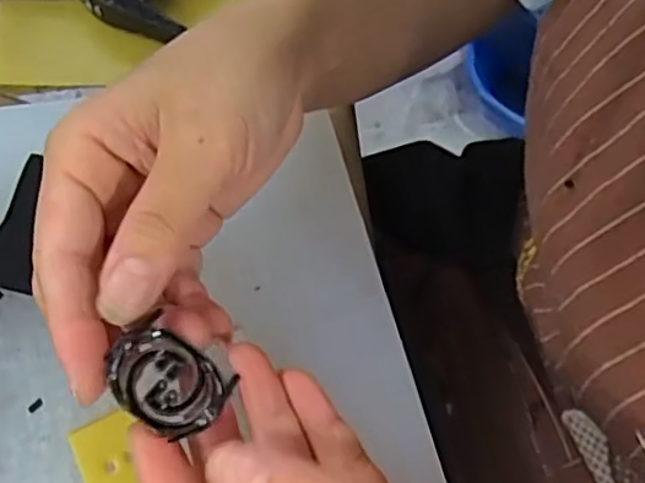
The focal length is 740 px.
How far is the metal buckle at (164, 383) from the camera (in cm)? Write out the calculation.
Endpoints: (116, 339), (214, 421)
Physical size ≈ 3.6 cm
Size in the image = √((214 − 116)² + (421 − 339)²) = 128 px
Depth = focal length × physical size ÷ size in the image = 740 × 3.6 ÷ 128 = 20.8 cm
